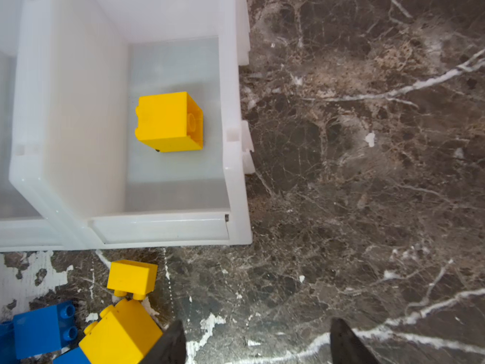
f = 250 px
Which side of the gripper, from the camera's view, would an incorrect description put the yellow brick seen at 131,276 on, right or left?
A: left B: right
B
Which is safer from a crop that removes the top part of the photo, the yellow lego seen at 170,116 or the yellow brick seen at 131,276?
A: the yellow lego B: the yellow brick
B
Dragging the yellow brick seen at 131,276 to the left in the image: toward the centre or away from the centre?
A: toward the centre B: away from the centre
B
